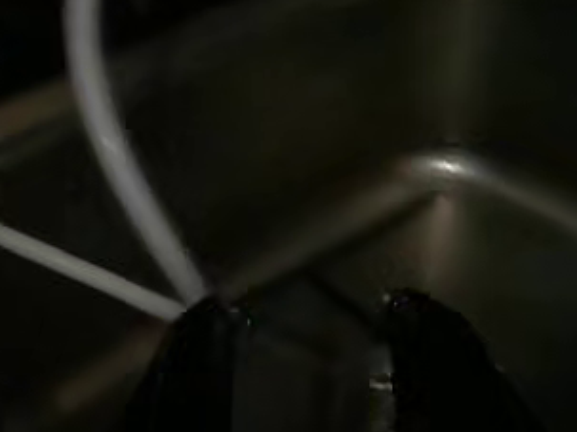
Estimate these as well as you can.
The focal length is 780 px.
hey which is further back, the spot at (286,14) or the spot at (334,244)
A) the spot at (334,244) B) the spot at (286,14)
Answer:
A) the spot at (334,244)
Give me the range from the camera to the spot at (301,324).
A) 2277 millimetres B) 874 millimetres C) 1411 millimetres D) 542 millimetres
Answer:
D) 542 millimetres
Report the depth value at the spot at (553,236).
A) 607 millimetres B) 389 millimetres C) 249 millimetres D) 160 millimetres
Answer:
A) 607 millimetres
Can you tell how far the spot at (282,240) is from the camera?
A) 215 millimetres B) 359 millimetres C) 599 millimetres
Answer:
C) 599 millimetres
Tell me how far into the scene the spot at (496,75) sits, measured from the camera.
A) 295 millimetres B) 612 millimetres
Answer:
B) 612 millimetres
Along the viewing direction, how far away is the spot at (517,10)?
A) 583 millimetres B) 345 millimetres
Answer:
A) 583 millimetres
